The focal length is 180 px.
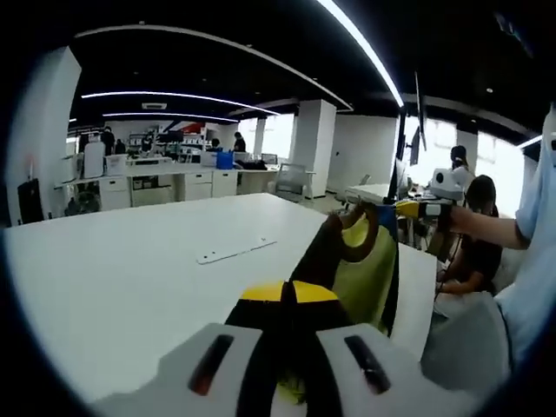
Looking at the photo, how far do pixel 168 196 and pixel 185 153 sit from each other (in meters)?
2.013

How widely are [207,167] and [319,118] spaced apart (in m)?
2.941

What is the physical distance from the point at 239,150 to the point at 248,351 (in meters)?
4.962

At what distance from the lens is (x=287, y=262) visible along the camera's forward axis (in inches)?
21.07

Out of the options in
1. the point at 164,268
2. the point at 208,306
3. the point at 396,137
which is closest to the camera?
the point at 208,306

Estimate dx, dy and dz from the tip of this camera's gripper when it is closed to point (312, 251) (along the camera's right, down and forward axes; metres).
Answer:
(0.023, -0.012, 0.020)

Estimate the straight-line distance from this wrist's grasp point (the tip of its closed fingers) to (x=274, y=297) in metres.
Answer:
0.032

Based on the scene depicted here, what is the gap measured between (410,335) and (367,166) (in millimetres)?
4963

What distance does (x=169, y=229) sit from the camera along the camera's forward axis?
0.602 m

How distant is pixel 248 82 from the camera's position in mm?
3590

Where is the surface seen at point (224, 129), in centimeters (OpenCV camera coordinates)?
(-217.4, -261.4, 579.0)

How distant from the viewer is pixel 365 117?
14.670ft

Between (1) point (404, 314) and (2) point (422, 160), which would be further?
(2) point (422, 160)

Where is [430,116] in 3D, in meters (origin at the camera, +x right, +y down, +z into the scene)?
(3.582, -2.185, 3.110)

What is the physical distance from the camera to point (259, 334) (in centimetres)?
5.9

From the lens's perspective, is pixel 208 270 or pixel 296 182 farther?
pixel 296 182

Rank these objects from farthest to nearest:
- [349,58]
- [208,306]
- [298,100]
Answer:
[298,100] → [349,58] → [208,306]

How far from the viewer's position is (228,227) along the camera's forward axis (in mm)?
717

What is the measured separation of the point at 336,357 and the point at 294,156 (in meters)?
4.854

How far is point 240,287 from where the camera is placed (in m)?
0.400

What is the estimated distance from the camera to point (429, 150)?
3295 mm

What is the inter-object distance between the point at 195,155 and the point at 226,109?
208.7cm

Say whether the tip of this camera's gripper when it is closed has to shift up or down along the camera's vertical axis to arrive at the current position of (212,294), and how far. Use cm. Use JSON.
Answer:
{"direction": "down", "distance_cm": 15.5}

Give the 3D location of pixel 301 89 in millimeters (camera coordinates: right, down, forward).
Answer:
(343, -2766, 3762)

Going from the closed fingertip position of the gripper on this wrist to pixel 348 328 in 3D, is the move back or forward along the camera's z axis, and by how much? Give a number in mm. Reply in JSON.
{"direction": "back", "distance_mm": 65}

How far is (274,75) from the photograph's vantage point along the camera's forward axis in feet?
10.303

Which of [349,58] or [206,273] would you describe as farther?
[349,58]
